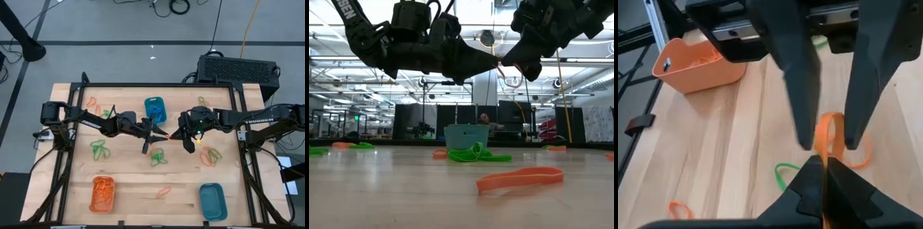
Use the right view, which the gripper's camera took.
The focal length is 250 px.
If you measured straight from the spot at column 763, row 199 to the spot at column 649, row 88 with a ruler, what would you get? around 212.3 cm
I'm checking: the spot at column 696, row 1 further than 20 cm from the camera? no
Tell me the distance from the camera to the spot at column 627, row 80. around 237.5 cm
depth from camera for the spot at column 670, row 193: around 35.5 cm
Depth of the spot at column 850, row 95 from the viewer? around 10.7 cm
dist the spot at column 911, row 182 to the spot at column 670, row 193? around 30.3 cm
